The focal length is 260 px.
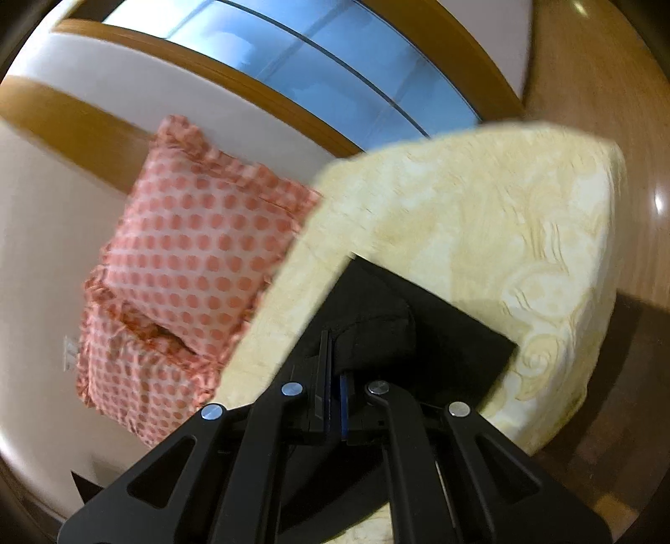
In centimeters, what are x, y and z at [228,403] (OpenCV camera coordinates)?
(-18.1, 22.5, 37.7)

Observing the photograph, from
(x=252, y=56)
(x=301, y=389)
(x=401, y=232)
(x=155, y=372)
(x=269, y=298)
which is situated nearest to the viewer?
(x=301, y=389)

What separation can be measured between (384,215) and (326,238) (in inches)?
4.24

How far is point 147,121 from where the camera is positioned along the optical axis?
1.422ft

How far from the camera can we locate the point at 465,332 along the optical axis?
0.118 m

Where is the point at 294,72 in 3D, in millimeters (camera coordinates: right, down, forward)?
(-158, -791, 789)

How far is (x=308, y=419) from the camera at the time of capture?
0.069 m

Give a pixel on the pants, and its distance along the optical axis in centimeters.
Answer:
[422, 331], 13.8 centimeters

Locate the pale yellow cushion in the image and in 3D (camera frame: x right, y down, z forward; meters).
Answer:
(482,218), at (0.094, -0.034, 0.142)

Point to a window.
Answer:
(327, 70)

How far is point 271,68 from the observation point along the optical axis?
753 millimetres

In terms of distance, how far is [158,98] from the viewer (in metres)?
0.425

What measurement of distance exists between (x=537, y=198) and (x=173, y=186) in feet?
1.715

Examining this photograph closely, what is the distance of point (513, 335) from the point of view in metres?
0.098

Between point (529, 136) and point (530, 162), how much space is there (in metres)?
0.027

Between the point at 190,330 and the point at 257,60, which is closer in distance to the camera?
the point at 190,330

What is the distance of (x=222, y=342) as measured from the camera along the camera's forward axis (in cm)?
48.0

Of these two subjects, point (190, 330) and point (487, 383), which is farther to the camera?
point (190, 330)

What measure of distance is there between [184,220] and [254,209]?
5.37 inches

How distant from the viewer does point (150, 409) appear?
0.488 metres
